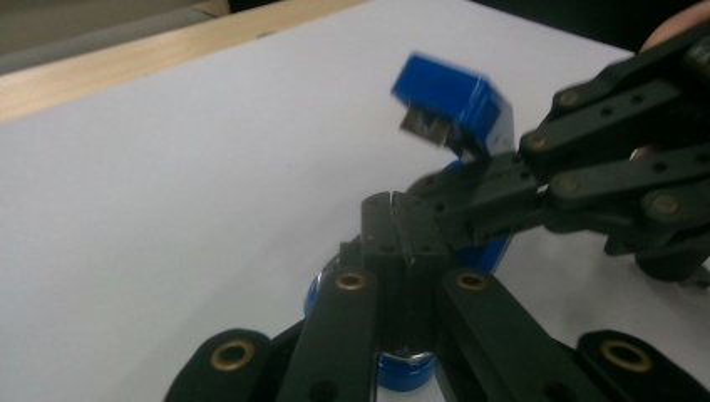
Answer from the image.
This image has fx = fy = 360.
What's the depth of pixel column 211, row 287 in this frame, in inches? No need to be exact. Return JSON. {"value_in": 6}
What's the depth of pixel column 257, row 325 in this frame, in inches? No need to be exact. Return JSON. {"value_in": 6}
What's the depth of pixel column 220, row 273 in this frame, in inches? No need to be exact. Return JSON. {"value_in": 6}
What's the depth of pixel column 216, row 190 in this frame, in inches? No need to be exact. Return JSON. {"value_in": 7}
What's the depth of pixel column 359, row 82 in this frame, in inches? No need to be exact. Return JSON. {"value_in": 11}
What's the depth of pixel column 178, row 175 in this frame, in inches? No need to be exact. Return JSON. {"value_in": 8}
